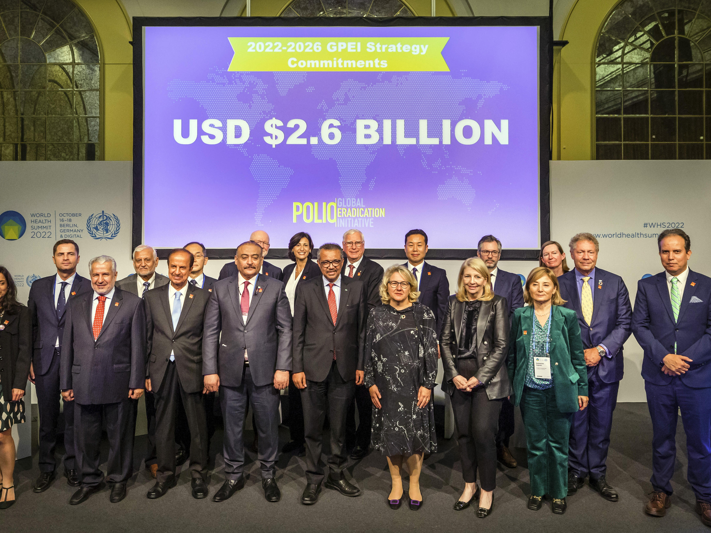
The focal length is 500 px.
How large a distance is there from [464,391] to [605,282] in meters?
1.23

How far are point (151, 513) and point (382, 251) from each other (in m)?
3.11

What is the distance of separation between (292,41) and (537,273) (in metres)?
3.69

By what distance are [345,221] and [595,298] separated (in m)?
2.60

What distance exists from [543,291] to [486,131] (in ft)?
8.98

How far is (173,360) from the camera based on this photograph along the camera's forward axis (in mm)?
3246

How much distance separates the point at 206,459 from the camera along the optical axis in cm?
332

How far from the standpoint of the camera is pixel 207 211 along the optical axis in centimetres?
521

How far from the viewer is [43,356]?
340cm

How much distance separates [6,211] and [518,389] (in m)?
5.69

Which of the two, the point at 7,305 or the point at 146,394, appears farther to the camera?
the point at 146,394

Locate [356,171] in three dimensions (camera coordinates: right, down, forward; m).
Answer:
(0.01, -0.99, 5.18)

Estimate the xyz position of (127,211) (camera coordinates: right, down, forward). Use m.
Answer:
(-2.53, -0.61, 5.55)

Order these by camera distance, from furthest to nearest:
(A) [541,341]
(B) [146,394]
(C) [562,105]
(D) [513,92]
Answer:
(C) [562,105] → (D) [513,92] → (B) [146,394] → (A) [541,341]

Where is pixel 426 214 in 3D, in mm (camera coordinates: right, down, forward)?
(733, -538, 5173)

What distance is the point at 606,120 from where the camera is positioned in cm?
687

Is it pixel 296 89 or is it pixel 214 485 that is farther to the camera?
pixel 296 89

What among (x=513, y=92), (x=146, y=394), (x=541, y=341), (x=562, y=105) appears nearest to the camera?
(x=541, y=341)

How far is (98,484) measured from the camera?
126 inches

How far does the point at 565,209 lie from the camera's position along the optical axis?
18.2 ft

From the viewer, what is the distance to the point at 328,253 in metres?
3.27

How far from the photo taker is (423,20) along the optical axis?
5.15 m

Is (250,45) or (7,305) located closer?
(7,305)
